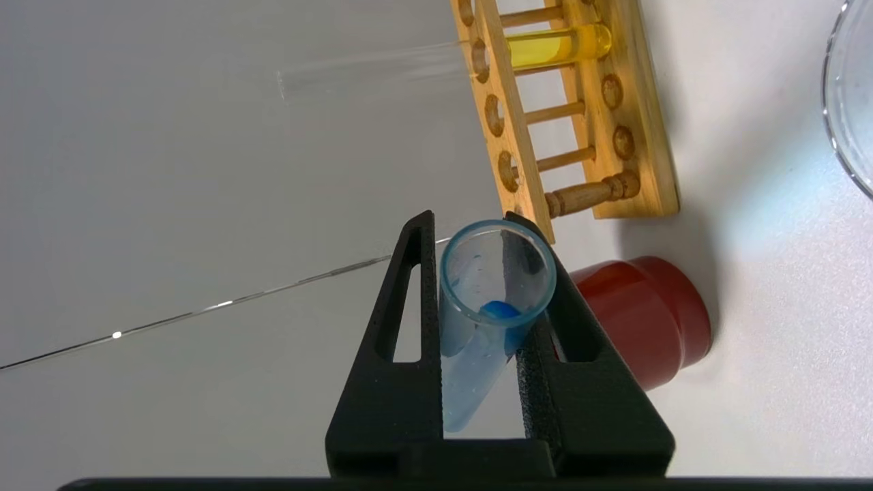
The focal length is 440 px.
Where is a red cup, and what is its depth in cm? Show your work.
Pixel: (641, 295)
Opposite edges: (619, 261), (686, 366)
Size in pixels = sqrt((686 - 619)^2 + (366 - 261)^2) = 125 px
Real size: about 6.7 cm
Distance = focal length * real size / size in pixels = 440 * 6.7 / 125 = 23.6 cm
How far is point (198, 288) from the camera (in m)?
0.38
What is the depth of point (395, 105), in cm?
41.7
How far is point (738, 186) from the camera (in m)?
0.20
